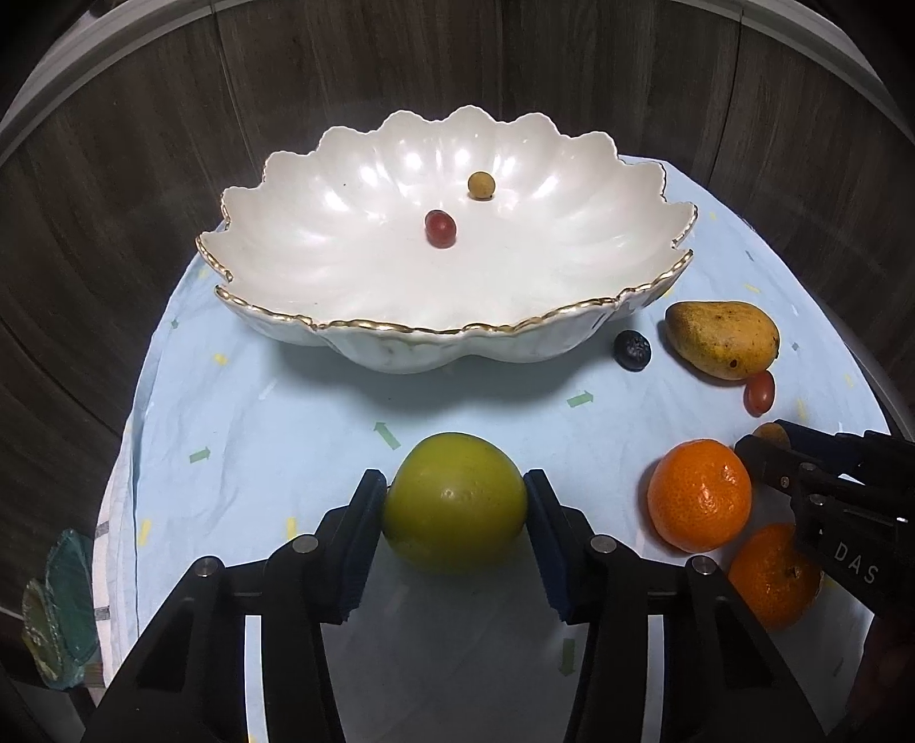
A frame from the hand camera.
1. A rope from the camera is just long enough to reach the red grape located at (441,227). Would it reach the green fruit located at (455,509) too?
Yes.
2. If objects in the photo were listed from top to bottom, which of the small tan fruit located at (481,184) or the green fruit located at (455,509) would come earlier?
The small tan fruit.
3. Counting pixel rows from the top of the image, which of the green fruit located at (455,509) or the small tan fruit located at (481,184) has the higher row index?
The green fruit.
